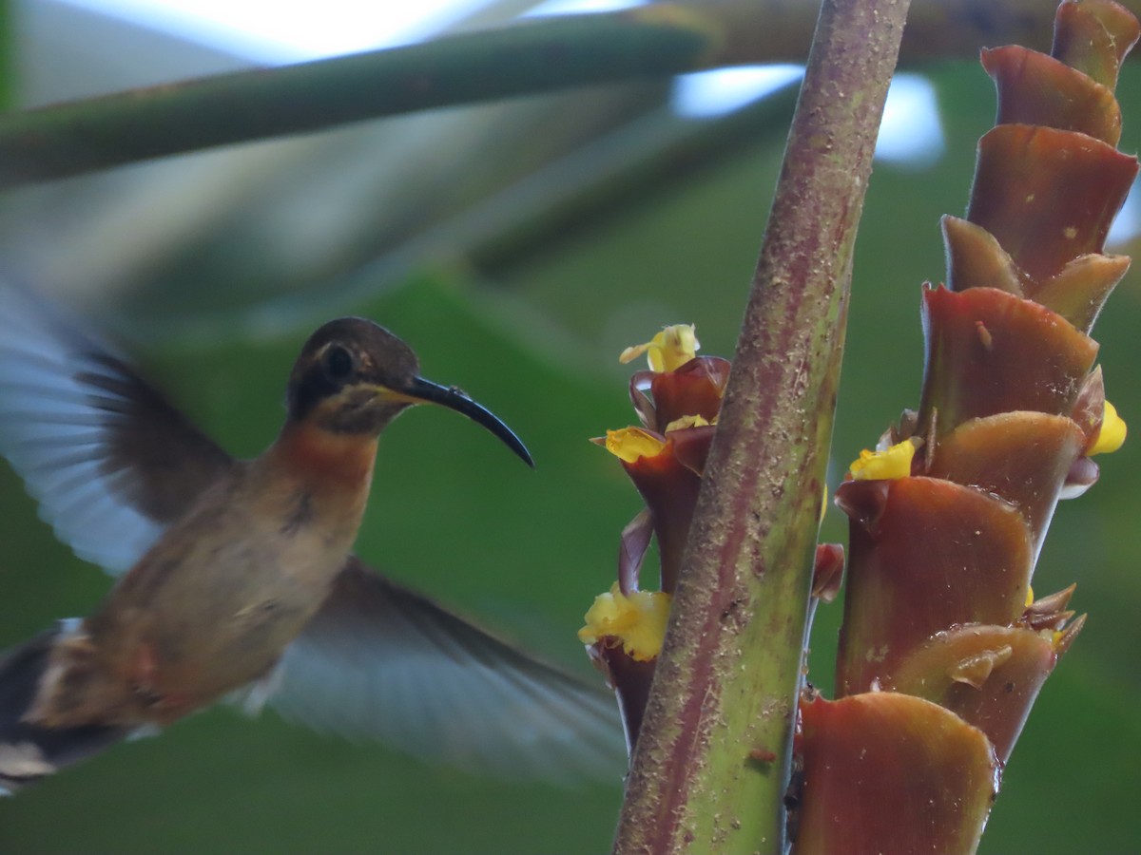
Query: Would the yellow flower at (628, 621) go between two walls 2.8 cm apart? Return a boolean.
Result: True
